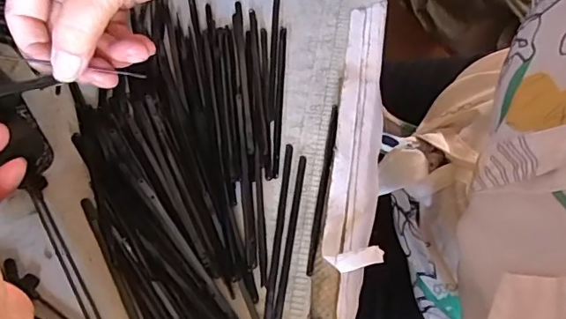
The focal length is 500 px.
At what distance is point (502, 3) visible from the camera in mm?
616

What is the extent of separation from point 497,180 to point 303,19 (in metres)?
0.154

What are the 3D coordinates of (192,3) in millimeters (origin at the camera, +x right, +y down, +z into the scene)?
(-59, -102, 327)

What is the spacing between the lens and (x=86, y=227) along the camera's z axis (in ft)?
0.898

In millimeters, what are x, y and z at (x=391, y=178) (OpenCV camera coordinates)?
(82, 14, 379)

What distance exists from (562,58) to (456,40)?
1.578 feet

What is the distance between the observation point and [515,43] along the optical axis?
0.277 meters

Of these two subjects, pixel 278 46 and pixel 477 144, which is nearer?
pixel 278 46

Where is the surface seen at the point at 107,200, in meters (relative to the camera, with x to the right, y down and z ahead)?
(-0.096, 0.022, 0.276)

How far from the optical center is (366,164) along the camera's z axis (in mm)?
280

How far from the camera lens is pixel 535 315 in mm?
215

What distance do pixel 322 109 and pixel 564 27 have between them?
130mm

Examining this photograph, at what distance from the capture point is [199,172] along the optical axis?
0.272 metres

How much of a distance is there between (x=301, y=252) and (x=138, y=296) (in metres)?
0.087

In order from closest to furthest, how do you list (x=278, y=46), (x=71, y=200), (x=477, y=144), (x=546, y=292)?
(x=546, y=292), (x=71, y=200), (x=278, y=46), (x=477, y=144)

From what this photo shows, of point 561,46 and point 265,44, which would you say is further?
point 265,44

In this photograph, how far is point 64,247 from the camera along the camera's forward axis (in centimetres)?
27.3

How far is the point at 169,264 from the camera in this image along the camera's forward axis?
0.260 metres

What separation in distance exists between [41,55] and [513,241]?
0.821 feet

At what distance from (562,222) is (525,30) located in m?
0.113

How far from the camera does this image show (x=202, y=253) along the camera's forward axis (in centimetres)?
26.0

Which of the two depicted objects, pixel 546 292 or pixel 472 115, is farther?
pixel 472 115

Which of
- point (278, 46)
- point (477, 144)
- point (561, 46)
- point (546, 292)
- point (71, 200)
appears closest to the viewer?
point (546, 292)
